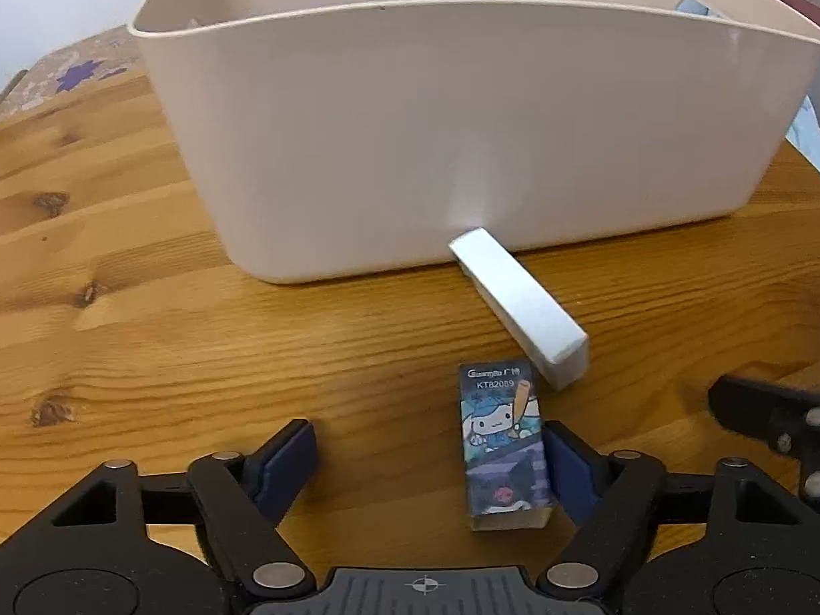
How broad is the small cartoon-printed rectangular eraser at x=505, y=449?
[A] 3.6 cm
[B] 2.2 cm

B

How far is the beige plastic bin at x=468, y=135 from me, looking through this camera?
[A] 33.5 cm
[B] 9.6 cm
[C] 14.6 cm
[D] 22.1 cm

C

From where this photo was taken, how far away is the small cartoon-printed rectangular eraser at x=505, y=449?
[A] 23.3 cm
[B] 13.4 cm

B

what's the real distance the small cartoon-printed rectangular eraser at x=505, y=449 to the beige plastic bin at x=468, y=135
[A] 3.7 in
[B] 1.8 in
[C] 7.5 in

A

